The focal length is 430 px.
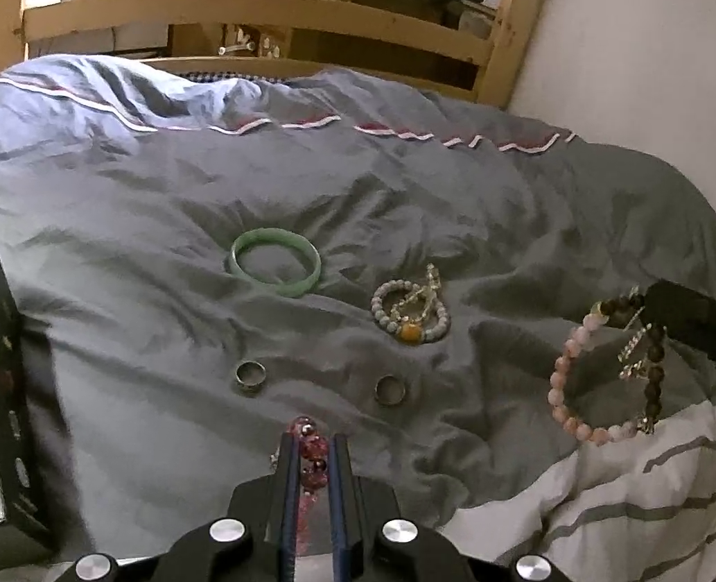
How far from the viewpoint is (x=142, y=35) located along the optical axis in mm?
1436

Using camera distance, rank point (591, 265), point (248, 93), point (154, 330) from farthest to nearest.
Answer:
1. point (248, 93)
2. point (591, 265)
3. point (154, 330)

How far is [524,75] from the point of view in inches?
37.26

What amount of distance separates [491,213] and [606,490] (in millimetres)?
308

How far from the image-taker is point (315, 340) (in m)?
0.279

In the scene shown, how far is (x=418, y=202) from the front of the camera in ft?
1.466

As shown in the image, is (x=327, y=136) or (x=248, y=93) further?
(x=248, y=93)

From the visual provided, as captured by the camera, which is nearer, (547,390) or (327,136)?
(547,390)

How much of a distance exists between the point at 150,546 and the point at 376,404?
0.521 ft

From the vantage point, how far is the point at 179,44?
138.1 cm

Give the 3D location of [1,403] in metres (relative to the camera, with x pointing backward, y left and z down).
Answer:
(-0.143, 0.165, 0.047)

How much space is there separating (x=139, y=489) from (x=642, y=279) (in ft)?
1.900

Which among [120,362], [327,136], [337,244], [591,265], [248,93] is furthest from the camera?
[248,93]

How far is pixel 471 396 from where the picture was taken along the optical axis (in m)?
0.277

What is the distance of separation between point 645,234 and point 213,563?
66.1 centimetres

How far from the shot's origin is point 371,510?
0.278ft

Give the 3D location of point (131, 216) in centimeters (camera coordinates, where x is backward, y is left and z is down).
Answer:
(-32.1, 18.7, -6.8)

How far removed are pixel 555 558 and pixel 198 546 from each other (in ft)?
0.660

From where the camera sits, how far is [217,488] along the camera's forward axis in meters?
0.193

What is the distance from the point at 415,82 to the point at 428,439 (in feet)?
2.891

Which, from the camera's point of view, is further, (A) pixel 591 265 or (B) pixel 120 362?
(A) pixel 591 265

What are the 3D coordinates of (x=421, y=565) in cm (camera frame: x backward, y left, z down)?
(-6.5, -1.3, 4.8)

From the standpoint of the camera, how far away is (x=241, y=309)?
28.2 cm
